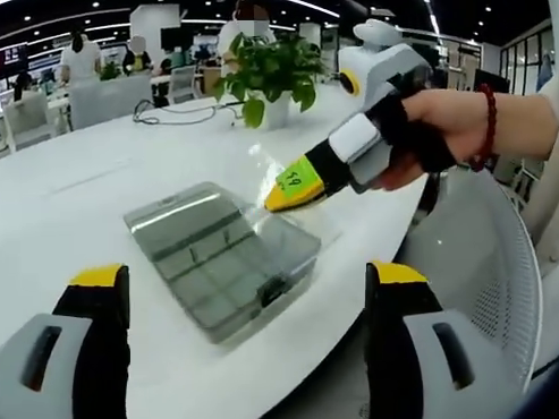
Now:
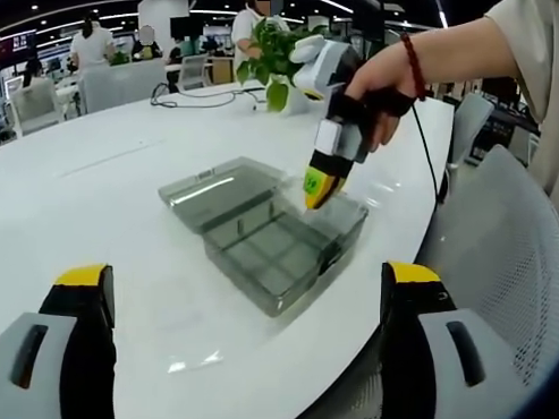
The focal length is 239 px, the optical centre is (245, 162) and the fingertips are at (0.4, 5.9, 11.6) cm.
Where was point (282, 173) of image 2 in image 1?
[242, 199]
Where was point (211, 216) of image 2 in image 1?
[169, 243]
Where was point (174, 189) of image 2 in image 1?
[137, 215]
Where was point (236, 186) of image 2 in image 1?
[196, 212]
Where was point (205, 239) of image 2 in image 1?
[157, 268]
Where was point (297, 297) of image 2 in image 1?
[240, 326]
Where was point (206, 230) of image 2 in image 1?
[160, 258]
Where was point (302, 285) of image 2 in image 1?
[244, 316]
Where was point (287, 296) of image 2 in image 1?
[225, 327]
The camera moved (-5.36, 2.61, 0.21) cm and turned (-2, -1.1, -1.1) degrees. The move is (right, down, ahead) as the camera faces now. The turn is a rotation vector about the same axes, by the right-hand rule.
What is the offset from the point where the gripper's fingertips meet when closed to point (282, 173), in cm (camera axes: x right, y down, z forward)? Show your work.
Match in image 1: (242, 199)
Lens distortion: small
With the camera's turn undone = (242, 199) rotated by (2, 1.1, 1.1) degrees = (246, 190)
Shift in x = 246 - 282 = -36 px
Pixels from centre = 246 - 245 = 1 px
Depth = (focal length * move right - pixels from centre * move ahead) / shift = (239 * (-5.36) - 1 * 0.21) / (-36) = (-1281.04 - 0.21) / (-36) = -1281.25 / (-36) = 35.6 cm
Right of the camera ≈ 5.7 cm
Down from the camera ≈ 1.7 cm
From the fingertips = (right, down, depth) - fingertips = (5.7, 1.7, 35.6) - (0.4, 5.9, 11.6) = (5.3, -4.2, 24.0) cm
Would closing now pinch that exact spot? no
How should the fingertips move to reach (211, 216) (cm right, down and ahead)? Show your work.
Match in image 1: (169, 243)
Lens distortion: too large to triangulate
Estimated depth ≈ 27.5 cm
Right of the camera ≈ -4.0 cm
Down from the camera ≈ 6.4 cm
From the fingertips = (right, down, depth) - fingertips = (-4.0, 6.4, 27.5) - (0.4, 5.9, 11.6) = (-4.4, 0.5, 15.9) cm
Would closing now pinch that exact spot? no
